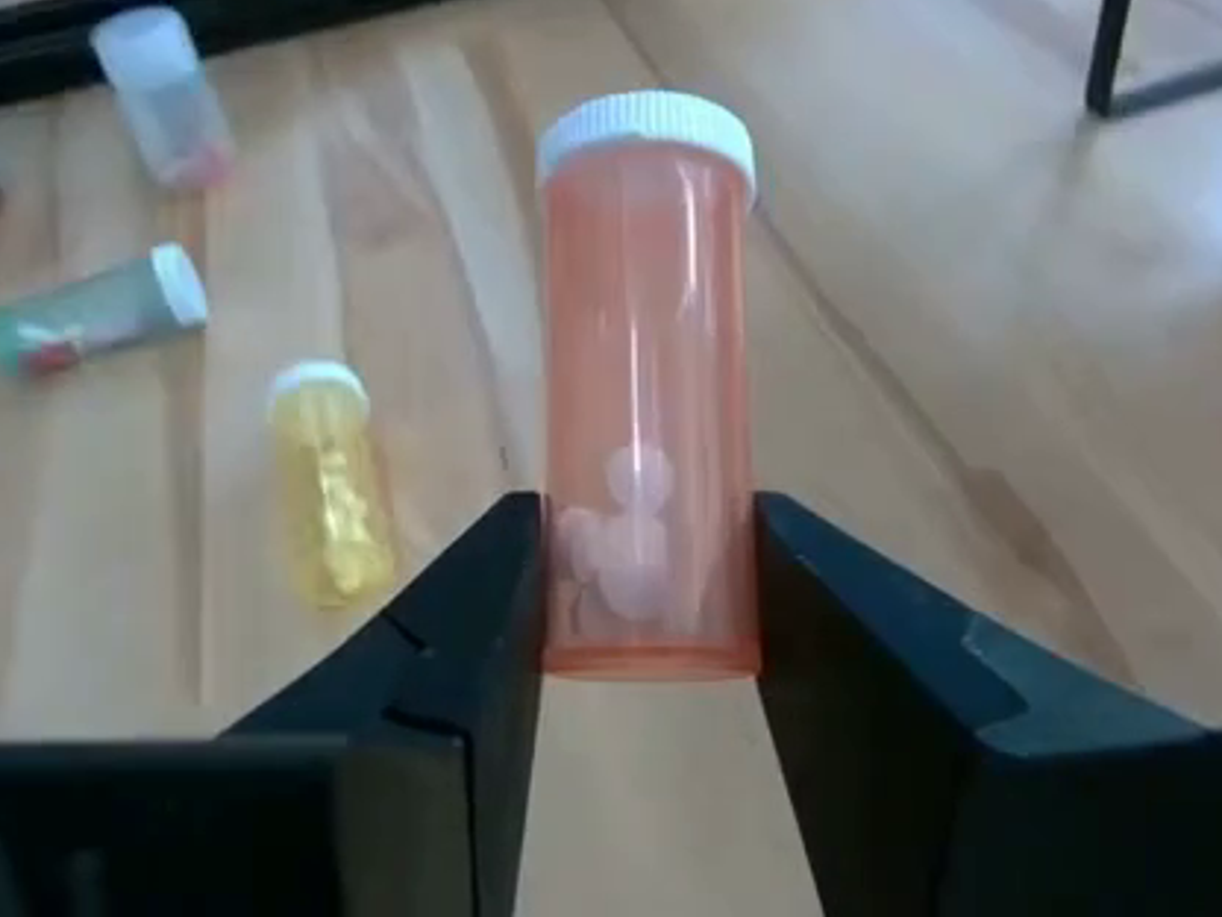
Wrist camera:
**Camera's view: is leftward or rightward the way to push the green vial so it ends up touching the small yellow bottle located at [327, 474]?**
rightward

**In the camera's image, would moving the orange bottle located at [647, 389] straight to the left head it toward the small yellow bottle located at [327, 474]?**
yes

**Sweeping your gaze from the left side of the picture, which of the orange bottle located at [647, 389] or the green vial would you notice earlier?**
the green vial

